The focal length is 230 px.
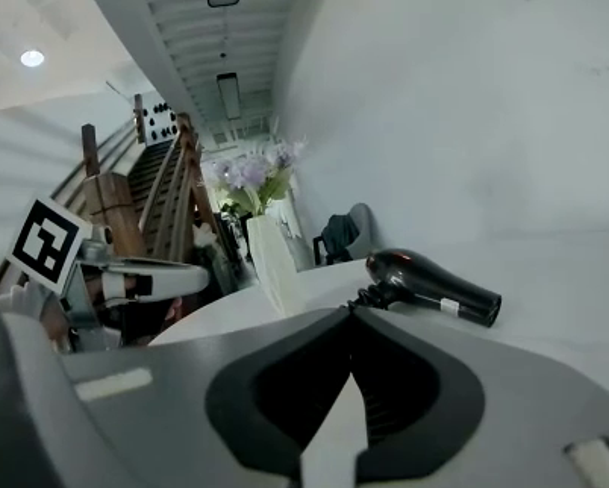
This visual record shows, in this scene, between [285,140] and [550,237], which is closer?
[550,237]

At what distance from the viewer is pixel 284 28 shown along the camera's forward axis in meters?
1.632

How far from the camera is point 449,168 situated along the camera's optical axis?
2.087ft

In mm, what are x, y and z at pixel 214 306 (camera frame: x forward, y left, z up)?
(660, 257, -181)

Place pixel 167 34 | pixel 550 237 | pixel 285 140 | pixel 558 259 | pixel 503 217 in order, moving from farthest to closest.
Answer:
1. pixel 285 140
2. pixel 167 34
3. pixel 503 217
4. pixel 550 237
5. pixel 558 259

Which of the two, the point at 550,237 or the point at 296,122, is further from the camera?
the point at 296,122

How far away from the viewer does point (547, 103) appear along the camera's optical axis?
260mm

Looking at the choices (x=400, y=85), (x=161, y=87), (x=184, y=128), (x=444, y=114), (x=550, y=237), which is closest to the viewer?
(x=550, y=237)

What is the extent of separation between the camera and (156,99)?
540.6cm

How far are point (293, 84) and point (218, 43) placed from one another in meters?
0.859

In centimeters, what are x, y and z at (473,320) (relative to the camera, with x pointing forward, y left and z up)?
(24.5, -21.0, -10.9)

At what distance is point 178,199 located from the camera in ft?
6.235

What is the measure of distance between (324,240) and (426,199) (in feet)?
2.920

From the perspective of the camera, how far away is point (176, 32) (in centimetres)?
138.9

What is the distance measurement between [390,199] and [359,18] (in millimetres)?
892

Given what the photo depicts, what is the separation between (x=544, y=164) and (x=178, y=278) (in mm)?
715

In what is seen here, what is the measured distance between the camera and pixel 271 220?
43.8 centimetres

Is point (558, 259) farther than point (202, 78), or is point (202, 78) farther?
point (202, 78)

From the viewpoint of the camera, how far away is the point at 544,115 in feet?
0.920

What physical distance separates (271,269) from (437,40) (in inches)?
31.16

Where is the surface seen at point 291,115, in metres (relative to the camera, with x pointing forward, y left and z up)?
(2.310, 0.189, 1.399)

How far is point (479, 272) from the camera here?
0.354m

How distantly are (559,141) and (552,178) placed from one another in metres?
0.091
